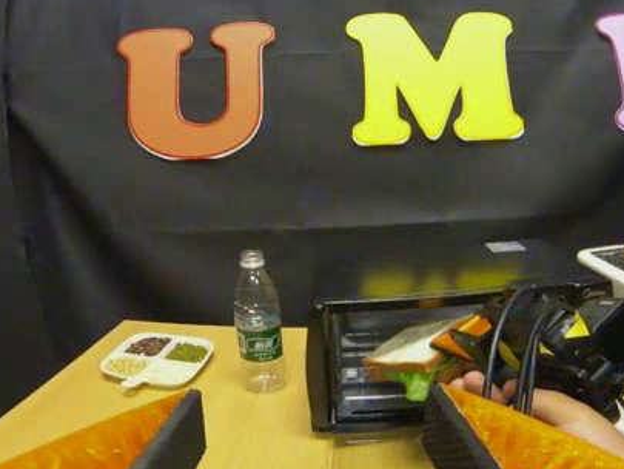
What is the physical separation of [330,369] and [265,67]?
25.20 inches

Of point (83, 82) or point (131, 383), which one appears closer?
point (131, 383)

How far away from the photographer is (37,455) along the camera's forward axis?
96 mm

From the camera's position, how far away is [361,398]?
51.8 centimetres

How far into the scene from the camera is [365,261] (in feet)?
1.965

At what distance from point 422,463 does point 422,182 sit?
1.908ft

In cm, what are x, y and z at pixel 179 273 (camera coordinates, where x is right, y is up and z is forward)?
(-25.3, -8.9, 91.6)

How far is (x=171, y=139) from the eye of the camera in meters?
0.877

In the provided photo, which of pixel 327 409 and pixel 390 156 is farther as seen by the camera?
pixel 390 156

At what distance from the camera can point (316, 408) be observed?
493 millimetres

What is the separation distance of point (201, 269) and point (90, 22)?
1.960 feet

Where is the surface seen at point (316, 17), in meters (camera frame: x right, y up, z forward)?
(0.007, 0.462, 0.846)

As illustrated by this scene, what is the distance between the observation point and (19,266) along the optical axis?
0.841m

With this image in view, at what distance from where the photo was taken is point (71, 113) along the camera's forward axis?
84.1 centimetres

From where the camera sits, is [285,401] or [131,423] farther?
[285,401]

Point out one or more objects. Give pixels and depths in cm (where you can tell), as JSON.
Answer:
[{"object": "white divided dish", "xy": [156, 360], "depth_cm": 66.1}, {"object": "clear plastic water bottle", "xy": [259, 323]}]

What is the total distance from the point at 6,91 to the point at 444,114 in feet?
2.827

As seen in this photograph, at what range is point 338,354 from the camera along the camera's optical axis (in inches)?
19.61
